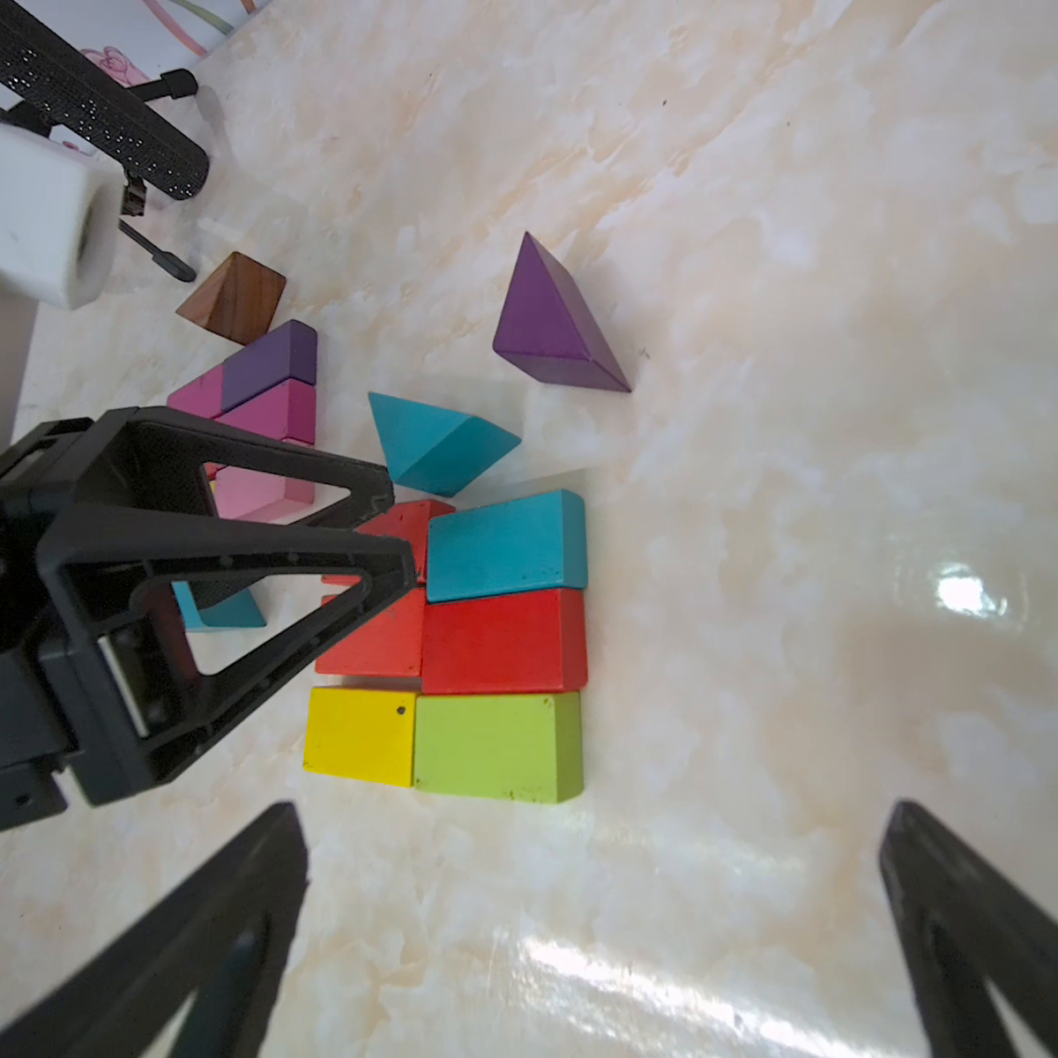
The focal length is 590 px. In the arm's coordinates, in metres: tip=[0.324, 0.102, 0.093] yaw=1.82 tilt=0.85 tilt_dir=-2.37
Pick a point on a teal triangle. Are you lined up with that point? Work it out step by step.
Teal triangle: at (443, 444)
Going straight down, the gripper lands at: (744, 771)
Offset right in the image: about -0.092 m
Offset up in the image: about 0.098 m
Image right, in the arm's axes = (cos(yaw), sin(yaw)) = (cos(1.82), sin(1.82)) = (-0.247, 0.969)
Image up, in the arm's axes = (-sin(yaw), cos(yaw)) = (-0.969, -0.247)
Move = offset right * image right + offset up * image up = -0.092 * (-0.247, 0.969) + 0.098 * (-0.969, -0.247) = (-0.072, -0.113) m
Target = tip + move = (0.324, 0.102) + (-0.072, -0.113) = (0.252, -0.011) m
Distance to move = sqrt((-0.072)^2 + (-0.113)^2) = 0.134 m
Lined up (within 0.02 m)? 0.134 >= 0.02, so no
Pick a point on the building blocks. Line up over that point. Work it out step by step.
Building blocks: at (501, 640)
Going straight down, the gripper lands at: (744, 771)
Offset right in the image: about -0.076 m
Offset up in the image: about 0.035 m
Image right, in the arm's axes = (cos(yaw), sin(yaw)) = (cos(1.82), sin(1.82)) = (-0.247, 0.969)
Image up, in the arm's axes = (-sin(yaw), cos(yaw)) = (-0.969, -0.247)
Move = offset right * image right + offset up * image up = -0.076 * (-0.247, 0.969) + 0.035 * (-0.969, -0.247) = (-0.015, -0.082) m
Target = tip + move = (0.324, 0.102) + (-0.015, -0.082) = (0.309, 0.020) m
Distance to move = sqrt((-0.015)^2 + (-0.082)^2) = 0.083 m
Lined up before the move (within 0.02 m)? 0.083 >= 0.02, so no
